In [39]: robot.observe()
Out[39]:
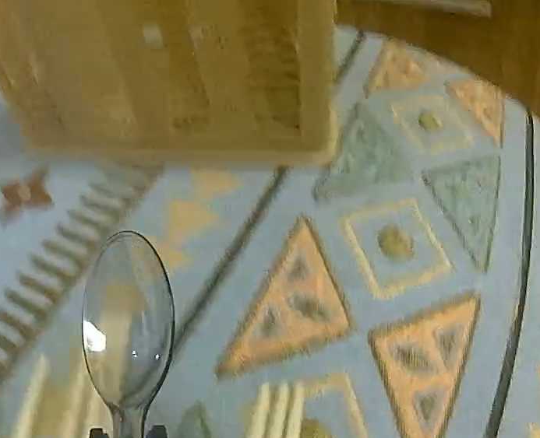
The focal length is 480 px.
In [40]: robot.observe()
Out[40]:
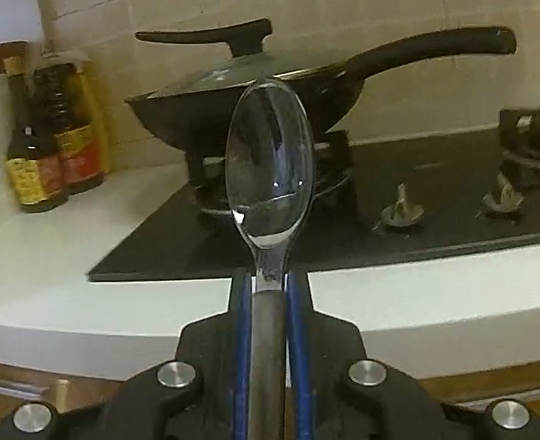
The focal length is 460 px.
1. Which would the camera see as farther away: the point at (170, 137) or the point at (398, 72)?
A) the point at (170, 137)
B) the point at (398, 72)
B)
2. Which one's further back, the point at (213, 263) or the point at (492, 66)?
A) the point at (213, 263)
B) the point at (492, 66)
B)
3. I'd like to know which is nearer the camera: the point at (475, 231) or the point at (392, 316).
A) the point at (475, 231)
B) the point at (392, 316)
B)
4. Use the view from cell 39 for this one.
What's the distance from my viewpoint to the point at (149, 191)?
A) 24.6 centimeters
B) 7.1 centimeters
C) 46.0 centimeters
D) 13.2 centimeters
A)
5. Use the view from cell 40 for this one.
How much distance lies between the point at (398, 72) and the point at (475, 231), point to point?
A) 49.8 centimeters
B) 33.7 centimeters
A)
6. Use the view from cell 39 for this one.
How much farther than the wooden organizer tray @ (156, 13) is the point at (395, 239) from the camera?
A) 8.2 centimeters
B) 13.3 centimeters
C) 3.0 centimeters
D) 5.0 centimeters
C)
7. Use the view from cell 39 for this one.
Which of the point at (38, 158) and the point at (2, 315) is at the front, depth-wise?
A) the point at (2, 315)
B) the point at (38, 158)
A)
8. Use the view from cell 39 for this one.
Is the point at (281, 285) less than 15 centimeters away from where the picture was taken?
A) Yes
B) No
B)
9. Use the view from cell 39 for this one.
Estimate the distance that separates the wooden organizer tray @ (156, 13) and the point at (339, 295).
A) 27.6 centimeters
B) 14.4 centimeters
B)
